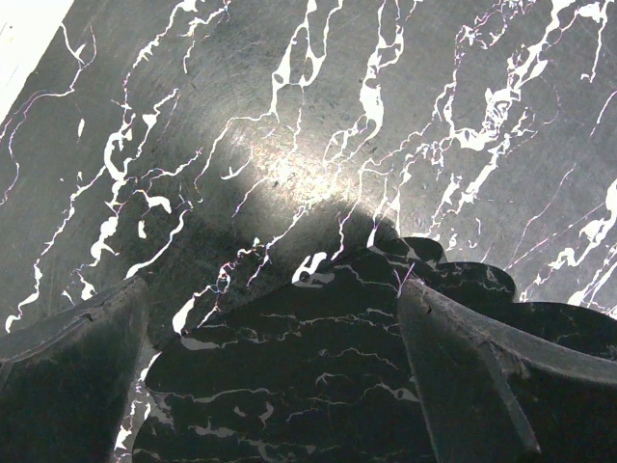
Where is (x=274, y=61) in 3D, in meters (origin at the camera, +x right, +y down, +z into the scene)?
(-0.021, -0.104, 0.254)

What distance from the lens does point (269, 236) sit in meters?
0.278

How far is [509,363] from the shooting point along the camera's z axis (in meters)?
0.088

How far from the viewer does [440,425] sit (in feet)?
0.383

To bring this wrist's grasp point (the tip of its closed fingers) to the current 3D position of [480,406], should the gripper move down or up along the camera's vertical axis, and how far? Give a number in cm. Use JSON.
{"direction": "down", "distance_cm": 2.1}

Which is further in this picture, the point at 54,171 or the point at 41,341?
the point at 54,171

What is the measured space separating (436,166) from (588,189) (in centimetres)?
13.5

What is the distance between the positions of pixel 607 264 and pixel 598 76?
0.152 meters

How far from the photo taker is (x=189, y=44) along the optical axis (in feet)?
0.786

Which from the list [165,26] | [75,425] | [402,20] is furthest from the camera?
[402,20]

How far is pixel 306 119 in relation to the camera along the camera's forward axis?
26.7 cm

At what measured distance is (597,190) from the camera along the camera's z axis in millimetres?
340

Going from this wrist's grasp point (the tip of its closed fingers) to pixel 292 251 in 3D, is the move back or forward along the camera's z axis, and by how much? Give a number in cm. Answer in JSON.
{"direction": "forward", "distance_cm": 13.6}

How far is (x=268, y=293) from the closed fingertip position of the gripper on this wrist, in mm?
140

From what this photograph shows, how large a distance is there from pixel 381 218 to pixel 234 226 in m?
0.103

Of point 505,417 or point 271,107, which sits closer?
point 505,417

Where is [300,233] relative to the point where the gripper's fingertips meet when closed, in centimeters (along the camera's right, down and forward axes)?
(0.7, -1.8, 13.5)

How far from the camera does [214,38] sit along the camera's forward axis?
9.54 inches

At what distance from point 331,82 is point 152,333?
201 mm

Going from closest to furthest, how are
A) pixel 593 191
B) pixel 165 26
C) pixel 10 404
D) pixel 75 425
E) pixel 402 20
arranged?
1. pixel 10 404
2. pixel 75 425
3. pixel 165 26
4. pixel 402 20
5. pixel 593 191

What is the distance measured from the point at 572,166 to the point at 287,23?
0.239 m

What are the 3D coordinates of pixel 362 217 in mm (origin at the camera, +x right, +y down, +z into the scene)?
(37, -10, 293)

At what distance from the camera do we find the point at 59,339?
0.081 metres

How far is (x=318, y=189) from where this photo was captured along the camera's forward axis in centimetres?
28.0

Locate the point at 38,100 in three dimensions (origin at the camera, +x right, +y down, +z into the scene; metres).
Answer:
(-0.153, -0.074, 0.224)

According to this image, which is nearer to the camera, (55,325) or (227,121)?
(55,325)

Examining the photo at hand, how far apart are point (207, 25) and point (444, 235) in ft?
0.703
